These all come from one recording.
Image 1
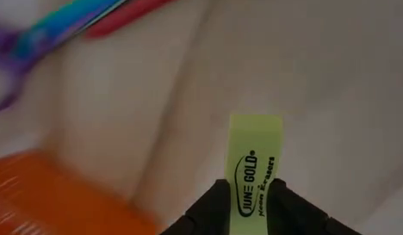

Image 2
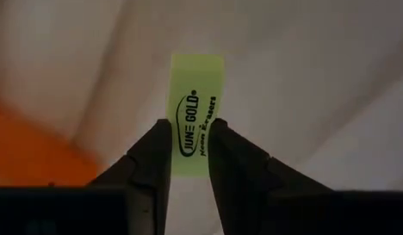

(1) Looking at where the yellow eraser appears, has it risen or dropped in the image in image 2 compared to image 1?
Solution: risen
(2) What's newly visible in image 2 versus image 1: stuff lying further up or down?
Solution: down
